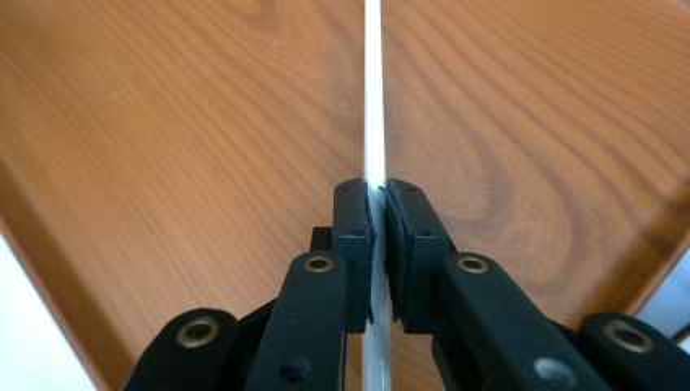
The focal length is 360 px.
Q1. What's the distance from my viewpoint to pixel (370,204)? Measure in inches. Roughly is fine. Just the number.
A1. 4

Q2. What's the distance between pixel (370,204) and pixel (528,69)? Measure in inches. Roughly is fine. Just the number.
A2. 4

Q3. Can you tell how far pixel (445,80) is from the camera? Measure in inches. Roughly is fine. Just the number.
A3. 6

